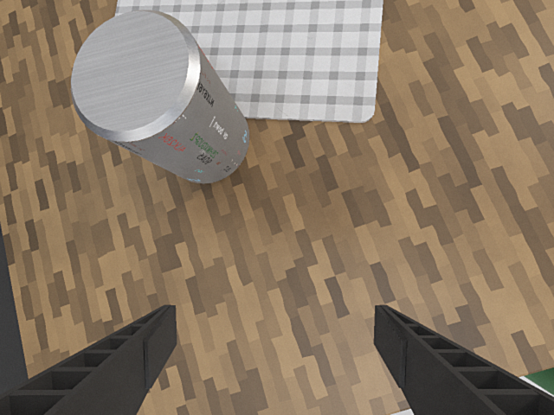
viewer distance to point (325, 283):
245 millimeters
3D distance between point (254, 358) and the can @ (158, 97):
194 millimeters
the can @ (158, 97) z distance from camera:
161 millimeters
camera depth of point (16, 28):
330 millimeters
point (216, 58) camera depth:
283 millimeters
